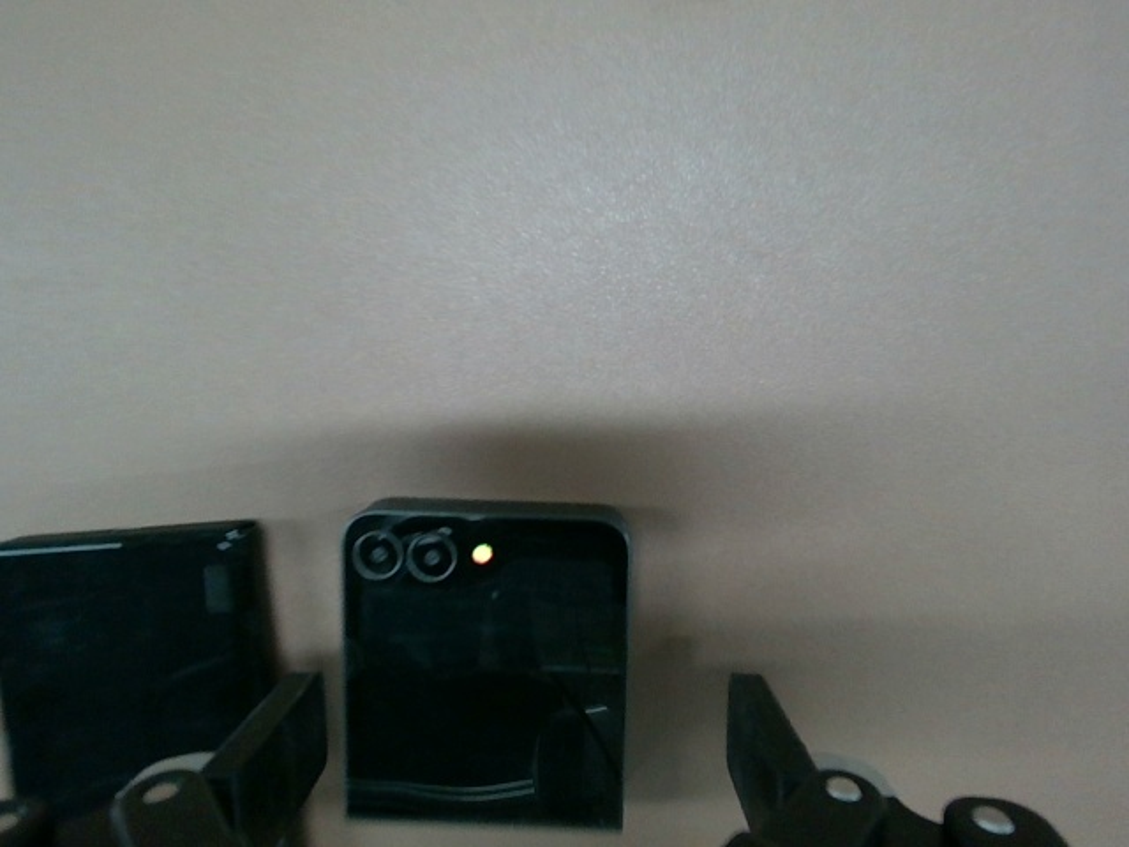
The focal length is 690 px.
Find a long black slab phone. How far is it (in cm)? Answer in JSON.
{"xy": [131, 644], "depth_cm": 17.5}
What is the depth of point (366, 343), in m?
0.172
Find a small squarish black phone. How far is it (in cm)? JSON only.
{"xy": [485, 662], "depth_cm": 16.2}
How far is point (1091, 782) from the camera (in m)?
0.180
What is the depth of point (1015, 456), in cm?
17.0
